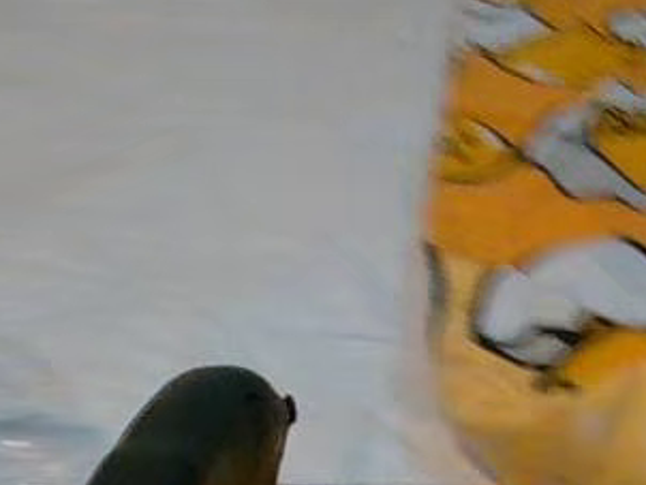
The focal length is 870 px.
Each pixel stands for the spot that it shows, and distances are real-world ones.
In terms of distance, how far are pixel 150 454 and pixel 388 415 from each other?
0.916 feet

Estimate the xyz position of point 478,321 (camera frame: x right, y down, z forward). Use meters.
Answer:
(0.068, 0.035, 0.377)

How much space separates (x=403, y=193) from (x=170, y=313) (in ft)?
0.562

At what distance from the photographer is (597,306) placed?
1.228 feet

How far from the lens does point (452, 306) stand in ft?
1.284

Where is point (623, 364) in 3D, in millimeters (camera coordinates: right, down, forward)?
(118, 48, 327)

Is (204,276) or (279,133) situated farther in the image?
(279,133)

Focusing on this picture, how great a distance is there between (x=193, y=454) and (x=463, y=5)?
82.6 centimetres

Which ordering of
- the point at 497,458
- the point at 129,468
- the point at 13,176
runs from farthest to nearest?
the point at 13,176 > the point at 497,458 > the point at 129,468

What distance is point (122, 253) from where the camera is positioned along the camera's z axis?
0.495 meters

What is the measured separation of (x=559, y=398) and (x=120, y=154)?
398mm

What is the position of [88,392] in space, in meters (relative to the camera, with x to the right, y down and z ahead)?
(-0.097, 0.064, 0.382)

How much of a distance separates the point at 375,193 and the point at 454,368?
0.673ft

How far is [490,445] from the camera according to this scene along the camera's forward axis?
30.2 centimetres

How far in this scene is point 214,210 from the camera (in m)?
0.533

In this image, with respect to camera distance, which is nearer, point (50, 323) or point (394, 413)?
point (394, 413)

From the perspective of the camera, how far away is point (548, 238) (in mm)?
440

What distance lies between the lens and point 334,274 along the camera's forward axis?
18.03 inches

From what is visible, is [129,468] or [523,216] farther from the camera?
[523,216]

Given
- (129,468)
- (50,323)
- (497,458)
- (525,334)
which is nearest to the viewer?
(129,468)

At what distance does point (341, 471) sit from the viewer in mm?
321

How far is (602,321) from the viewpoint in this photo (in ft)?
1.187

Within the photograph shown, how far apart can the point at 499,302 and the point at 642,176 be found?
170 millimetres
